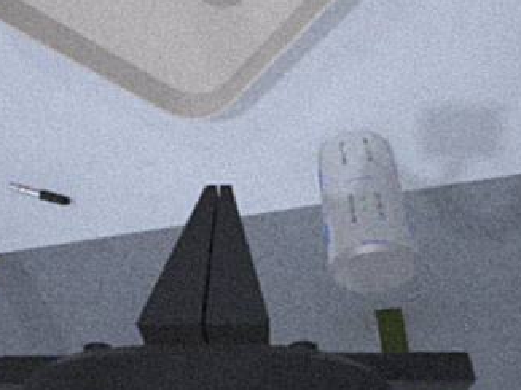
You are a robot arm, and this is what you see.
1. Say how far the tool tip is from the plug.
16.1 inches
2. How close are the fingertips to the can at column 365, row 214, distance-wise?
10.2 inches
